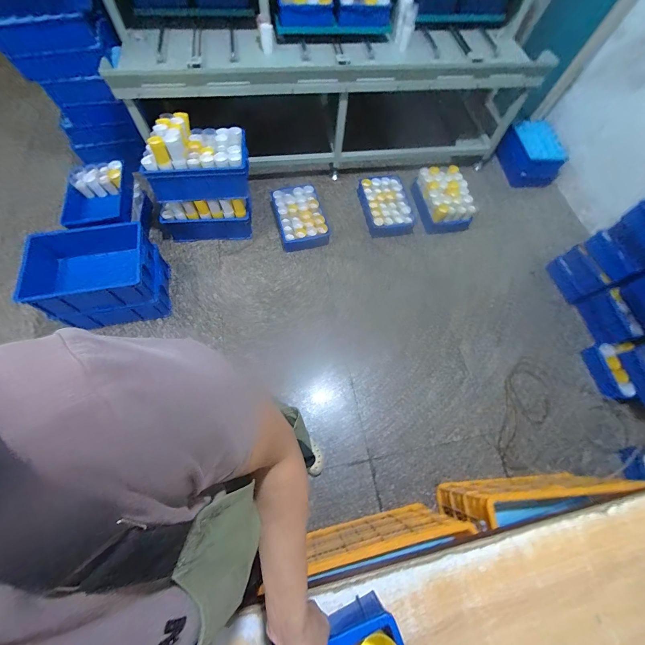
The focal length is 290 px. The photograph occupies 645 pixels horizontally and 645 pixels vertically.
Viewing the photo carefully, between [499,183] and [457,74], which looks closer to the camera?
[457,74]

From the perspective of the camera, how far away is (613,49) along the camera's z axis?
1.426 m

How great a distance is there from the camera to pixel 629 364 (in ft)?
4.194

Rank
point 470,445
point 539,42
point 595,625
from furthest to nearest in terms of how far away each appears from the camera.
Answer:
point 539,42
point 470,445
point 595,625

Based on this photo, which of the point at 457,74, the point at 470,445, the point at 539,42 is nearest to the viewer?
the point at 470,445

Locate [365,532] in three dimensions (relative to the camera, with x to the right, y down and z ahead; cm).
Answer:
(14.5, 70.5, 96.3)

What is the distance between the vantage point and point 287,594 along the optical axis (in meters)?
0.340

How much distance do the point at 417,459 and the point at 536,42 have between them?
2308 millimetres

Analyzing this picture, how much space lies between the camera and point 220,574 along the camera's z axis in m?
0.211

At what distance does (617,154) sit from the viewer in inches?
59.63

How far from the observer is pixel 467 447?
1.264 meters

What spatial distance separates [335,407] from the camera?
52.21 inches

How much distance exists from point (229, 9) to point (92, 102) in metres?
0.803

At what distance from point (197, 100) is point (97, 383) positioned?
168.0 centimetres

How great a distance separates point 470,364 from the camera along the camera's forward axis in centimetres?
141.6

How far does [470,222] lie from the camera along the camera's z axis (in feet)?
5.527

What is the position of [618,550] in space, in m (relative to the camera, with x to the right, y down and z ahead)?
(0.534, 0.411, 0.518)

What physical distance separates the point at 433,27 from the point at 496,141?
2.318 ft

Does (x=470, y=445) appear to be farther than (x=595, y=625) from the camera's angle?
Yes

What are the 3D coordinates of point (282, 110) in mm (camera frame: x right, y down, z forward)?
(-202, -1082, 1463)

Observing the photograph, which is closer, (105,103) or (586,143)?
(105,103)

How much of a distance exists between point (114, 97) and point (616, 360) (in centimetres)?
260.0

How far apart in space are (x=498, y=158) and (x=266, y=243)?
5.102 ft
